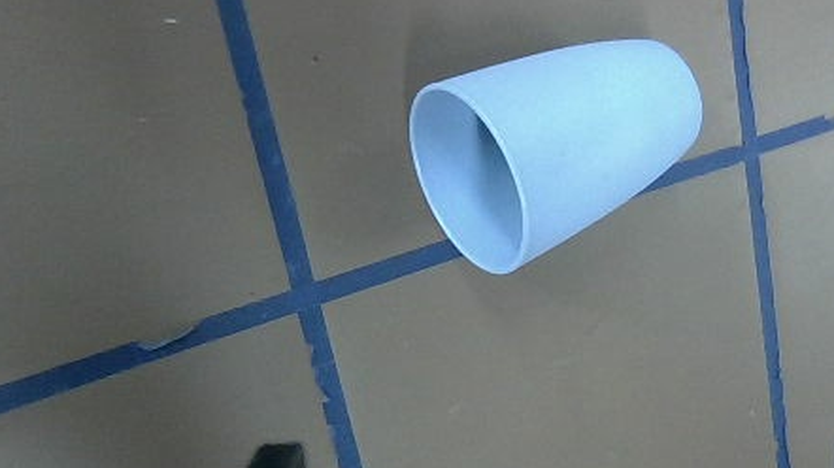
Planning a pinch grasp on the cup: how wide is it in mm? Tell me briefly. 68 mm
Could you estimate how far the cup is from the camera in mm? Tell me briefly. Roughly 306 mm from the viewpoint.
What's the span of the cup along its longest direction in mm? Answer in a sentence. I'd guess 124 mm.
